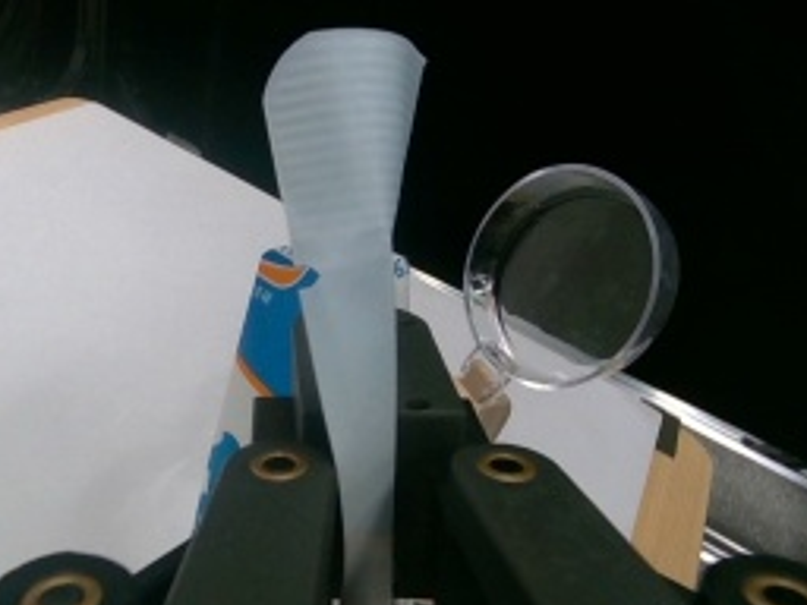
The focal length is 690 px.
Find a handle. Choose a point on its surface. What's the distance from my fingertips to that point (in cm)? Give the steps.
Where the fingertips would meet: pixel (339, 348), depth ~ 10.8 cm
Handle: pixel (575, 275), depth ~ 25.4 cm
Forward = object depth - fingertip depth = 25.4 - 10.8 = 14.6 cm
Right of the fingertips ~ 9.4 cm
Down from the fingertips ~ -3.3 cm
Total distance = sqrt(forward**2 + right**2 + down**2) = sqrt(14.6**2 + 9.4**2 + (-3.3)**2) = 17.7 cm
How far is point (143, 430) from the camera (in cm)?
33.8
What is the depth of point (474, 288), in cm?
27.3
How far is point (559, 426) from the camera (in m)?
0.421
